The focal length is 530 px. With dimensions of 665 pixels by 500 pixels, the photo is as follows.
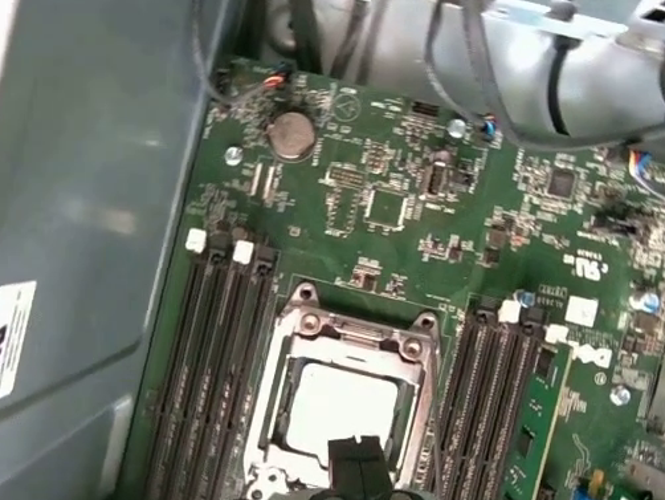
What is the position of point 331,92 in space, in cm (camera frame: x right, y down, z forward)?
(0.0, -7.1, 23.6)

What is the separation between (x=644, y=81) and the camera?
24.9 centimetres

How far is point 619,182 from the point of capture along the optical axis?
0.776 ft

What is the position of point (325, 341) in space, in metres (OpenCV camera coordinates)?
(-0.003, 0.040, 0.229)

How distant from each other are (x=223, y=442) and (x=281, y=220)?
0.102m

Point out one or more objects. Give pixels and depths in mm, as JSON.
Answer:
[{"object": "green motherboard", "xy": [435, 214], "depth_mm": 236}, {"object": "metal-framed socket", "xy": [350, 397], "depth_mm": 228}]

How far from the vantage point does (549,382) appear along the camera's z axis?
0.699 feet

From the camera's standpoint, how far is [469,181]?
23.2cm

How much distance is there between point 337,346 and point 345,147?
88 millimetres

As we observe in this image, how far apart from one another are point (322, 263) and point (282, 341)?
0.039 m

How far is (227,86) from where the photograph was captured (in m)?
0.232

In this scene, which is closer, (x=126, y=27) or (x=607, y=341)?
(x=126, y=27)

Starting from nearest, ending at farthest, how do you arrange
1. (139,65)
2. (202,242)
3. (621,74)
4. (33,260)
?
(33,260)
(139,65)
(202,242)
(621,74)

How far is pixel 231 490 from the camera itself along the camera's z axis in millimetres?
236

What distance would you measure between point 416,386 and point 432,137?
0.111 m

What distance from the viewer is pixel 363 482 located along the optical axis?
0.124 metres

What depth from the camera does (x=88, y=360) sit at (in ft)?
0.579

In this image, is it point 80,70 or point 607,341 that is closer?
point 80,70
